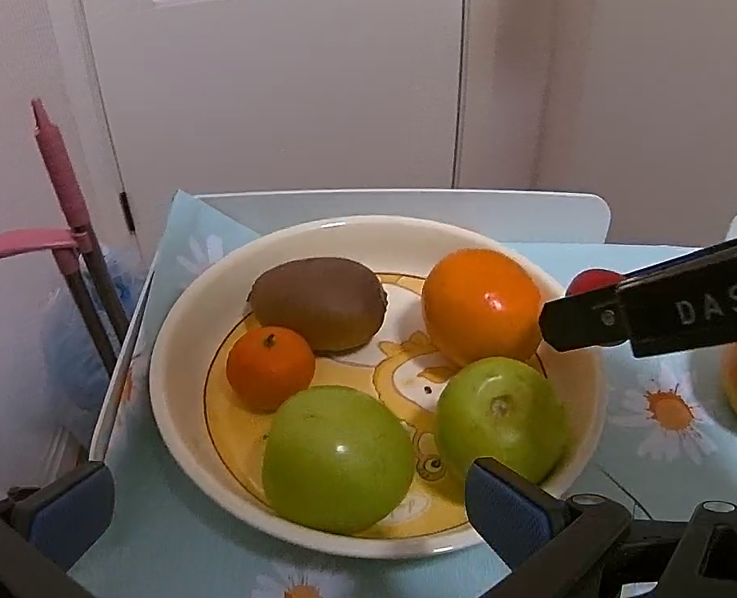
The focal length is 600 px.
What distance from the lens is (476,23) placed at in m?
1.092

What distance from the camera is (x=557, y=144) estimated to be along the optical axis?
1174 millimetres

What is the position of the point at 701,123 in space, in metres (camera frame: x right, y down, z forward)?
(0.428, -0.224, 0.652)

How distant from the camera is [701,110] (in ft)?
2.120

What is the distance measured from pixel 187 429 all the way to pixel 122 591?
0.072 m

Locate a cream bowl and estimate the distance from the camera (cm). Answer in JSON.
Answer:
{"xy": [178, 355], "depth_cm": 25.9}

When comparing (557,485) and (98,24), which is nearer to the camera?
(557,485)

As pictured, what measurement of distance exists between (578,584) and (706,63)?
753 mm

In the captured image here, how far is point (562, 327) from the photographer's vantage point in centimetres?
19.2

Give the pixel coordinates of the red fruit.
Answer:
(594, 281)

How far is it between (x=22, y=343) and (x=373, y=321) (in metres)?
0.892

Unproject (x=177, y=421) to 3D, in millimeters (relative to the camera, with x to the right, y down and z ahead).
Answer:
(-76, 49, 226)

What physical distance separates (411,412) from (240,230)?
0.505 ft

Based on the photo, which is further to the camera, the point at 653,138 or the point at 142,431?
the point at 653,138

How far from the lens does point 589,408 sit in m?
0.234

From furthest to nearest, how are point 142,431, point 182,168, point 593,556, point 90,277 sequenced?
1. point 182,168
2. point 90,277
3. point 142,431
4. point 593,556

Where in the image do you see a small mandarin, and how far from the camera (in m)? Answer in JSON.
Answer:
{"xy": [270, 369], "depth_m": 0.251}

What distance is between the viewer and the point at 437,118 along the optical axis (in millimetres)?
1227

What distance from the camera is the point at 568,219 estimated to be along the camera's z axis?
36.5cm

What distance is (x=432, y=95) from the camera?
3.916 ft

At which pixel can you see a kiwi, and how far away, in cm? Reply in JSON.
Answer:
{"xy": [318, 303], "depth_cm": 27.6}
